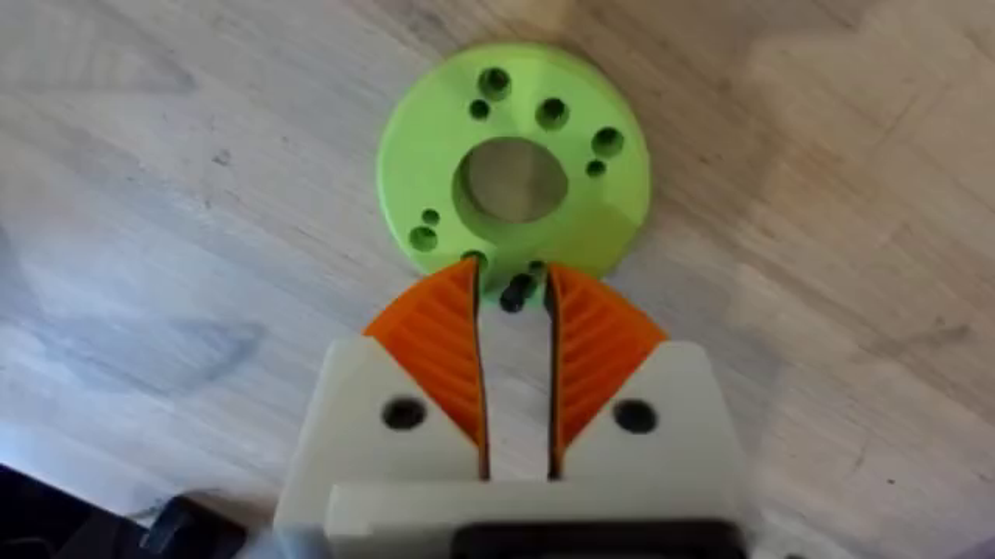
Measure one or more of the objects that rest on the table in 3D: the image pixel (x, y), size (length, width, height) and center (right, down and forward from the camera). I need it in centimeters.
green ring disc: [549, 97]; [8.5, 7.8, 2.1]; [0.5, -3.7, 18.9] cm

